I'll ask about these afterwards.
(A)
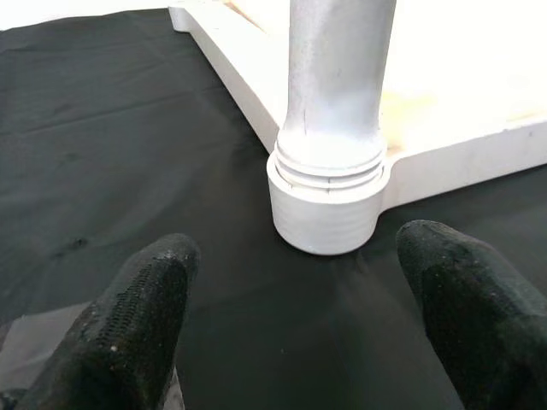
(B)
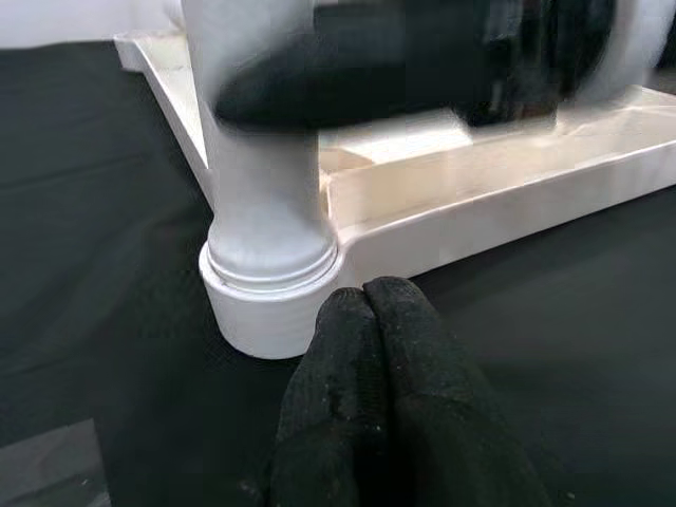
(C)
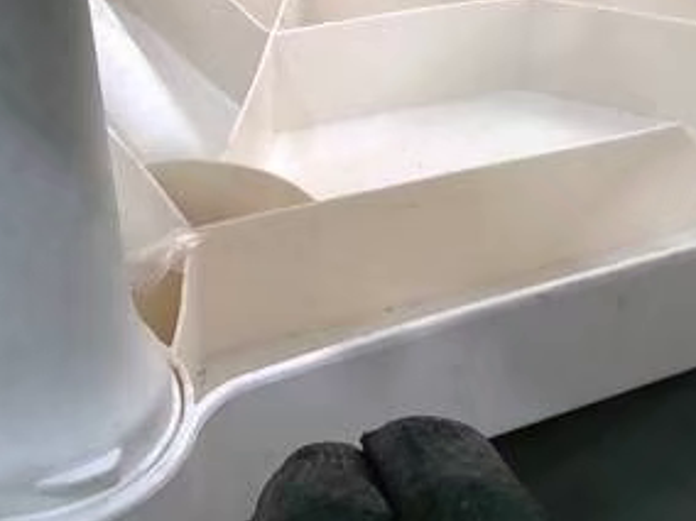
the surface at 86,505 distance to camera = 0.140 meters
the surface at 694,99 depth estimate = 0.317 meters
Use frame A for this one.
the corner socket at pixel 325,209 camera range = 0.150 meters
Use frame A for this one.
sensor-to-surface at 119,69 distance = 0.375 meters
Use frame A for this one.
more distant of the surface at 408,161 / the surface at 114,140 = the surface at 114,140
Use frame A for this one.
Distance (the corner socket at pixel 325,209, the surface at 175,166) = 0.131 meters
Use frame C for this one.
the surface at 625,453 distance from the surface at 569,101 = 0.165 meters
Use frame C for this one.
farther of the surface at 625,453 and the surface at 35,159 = the surface at 625,453
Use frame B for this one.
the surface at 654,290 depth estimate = 0.197 meters
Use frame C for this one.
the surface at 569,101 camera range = 0.337 meters
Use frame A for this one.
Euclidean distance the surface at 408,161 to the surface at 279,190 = 0.065 meters
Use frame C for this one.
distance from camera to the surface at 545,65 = 0.340 meters
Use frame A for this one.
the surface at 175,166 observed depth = 0.241 meters
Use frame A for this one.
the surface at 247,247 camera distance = 0.183 meters
